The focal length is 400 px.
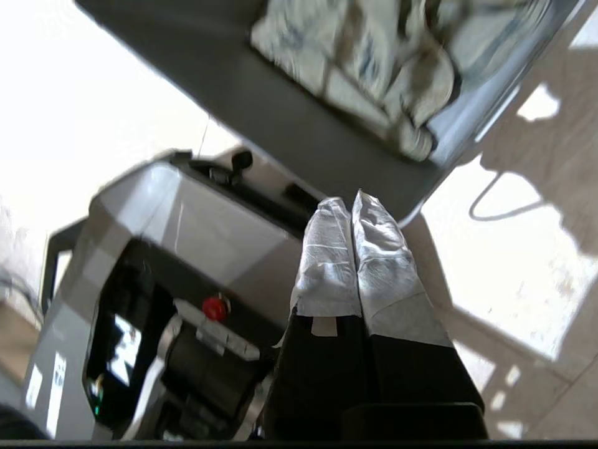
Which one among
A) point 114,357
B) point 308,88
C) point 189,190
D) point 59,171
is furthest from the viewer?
point 59,171

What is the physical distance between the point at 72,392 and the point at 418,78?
2.071ft

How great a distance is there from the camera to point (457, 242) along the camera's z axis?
54.5cm

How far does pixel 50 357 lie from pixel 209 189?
1.339 ft

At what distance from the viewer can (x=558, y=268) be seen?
501 millimetres

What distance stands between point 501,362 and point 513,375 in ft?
0.08

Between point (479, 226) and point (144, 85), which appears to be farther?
point (144, 85)

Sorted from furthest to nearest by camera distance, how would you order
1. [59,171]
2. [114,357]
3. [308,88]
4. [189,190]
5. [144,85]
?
1. [59,171]
2. [144,85]
3. [114,357]
4. [308,88]
5. [189,190]

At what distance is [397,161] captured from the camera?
1.492ft

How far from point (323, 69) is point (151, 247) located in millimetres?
285

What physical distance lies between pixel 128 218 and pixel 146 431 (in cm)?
30.0

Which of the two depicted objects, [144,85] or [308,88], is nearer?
[308,88]

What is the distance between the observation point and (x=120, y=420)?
1.970ft

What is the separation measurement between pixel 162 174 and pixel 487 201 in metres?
0.40

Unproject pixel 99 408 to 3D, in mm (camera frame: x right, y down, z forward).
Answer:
(-291, 269, 595)

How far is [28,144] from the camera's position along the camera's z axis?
3.036 feet

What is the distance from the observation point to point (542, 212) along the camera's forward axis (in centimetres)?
49.3

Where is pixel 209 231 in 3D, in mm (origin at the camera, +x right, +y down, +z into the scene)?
(-90, 7, 409)

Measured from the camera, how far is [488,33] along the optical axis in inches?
16.07

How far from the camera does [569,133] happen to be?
0.46 metres

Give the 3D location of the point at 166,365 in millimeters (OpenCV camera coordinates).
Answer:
(-180, 192, 551)

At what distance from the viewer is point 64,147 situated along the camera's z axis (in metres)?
0.87
